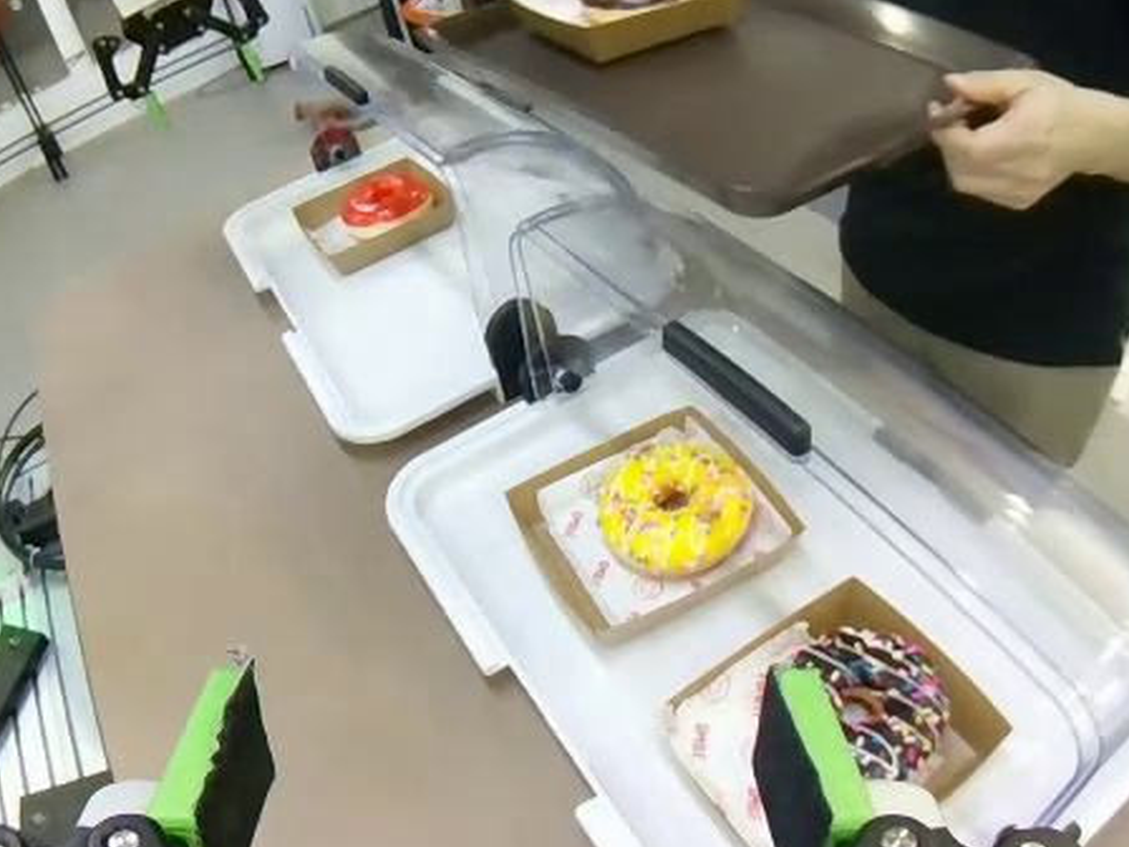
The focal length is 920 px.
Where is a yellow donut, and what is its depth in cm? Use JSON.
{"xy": [679, 502], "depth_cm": 55.3}
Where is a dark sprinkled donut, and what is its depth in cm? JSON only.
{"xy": [885, 689], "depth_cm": 42.0}
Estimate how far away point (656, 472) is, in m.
0.56
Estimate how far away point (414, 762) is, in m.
0.51
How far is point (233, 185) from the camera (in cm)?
295.0
